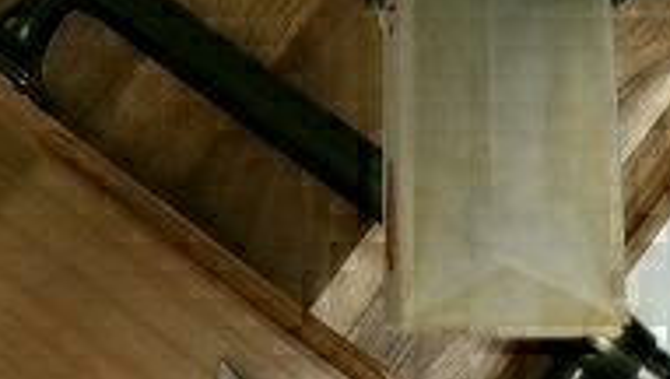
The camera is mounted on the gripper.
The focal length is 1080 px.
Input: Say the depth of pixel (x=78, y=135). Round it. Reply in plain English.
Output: Pixel (x=78, y=135) lies at roughly 44 centimeters from the camera.
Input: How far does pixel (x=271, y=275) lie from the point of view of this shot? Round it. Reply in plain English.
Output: Pixel (x=271, y=275) sits 43 centimeters from the camera.
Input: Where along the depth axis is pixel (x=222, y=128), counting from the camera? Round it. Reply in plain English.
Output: Measured from the camera, pixel (x=222, y=128) is 44 centimeters away.
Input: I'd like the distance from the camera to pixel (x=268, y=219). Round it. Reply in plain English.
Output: From the viewpoint of this photo, pixel (x=268, y=219) is 43 centimeters away.
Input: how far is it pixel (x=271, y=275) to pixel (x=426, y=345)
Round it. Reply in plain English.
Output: The real-world distance between pixel (x=271, y=275) and pixel (x=426, y=345) is approximately 7 centimeters.
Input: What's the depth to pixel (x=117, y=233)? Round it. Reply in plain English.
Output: The image puts pixel (x=117, y=233) at a depth of 42 centimeters.
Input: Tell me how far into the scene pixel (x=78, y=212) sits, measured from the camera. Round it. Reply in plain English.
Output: Measured from the camera, pixel (x=78, y=212) is 42 centimeters away.
